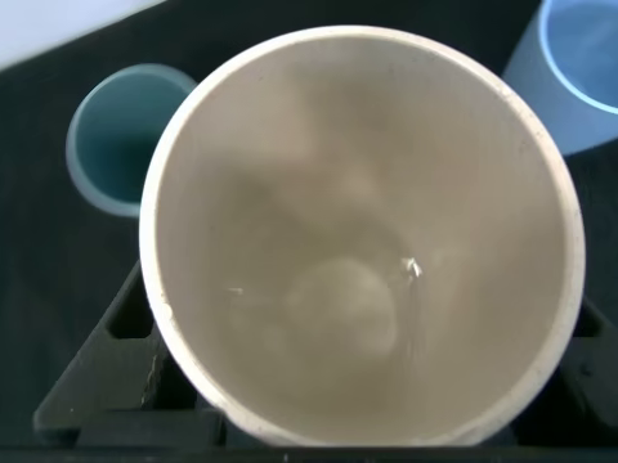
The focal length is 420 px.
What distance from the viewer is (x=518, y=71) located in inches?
8.03

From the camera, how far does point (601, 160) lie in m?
0.265

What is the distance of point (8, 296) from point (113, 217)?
9.9cm

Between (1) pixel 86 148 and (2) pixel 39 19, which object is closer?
(1) pixel 86 148

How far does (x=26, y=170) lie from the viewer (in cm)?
31.4

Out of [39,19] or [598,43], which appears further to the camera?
[39,19]

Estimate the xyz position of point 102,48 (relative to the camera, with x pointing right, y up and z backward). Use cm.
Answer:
(-16.1, 14.3, -31.7)

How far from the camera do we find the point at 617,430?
6.4cm

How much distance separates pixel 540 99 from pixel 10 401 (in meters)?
0.377

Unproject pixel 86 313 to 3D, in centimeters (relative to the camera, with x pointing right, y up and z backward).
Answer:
(-15.9, -5.9, -29.2)

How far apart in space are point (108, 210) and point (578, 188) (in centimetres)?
27.3

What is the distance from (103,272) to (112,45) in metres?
0.175

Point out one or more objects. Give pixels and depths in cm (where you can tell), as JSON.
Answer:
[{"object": "teal-green cup", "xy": [115, 139], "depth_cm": 22.5}, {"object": "cream cup", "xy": [363, 238]}]

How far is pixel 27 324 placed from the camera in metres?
0.295

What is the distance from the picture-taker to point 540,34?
177 millimetres

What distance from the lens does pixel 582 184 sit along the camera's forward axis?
0.866 ft

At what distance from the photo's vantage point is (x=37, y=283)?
0.300 metres

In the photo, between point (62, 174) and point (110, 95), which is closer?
point (110, 95)
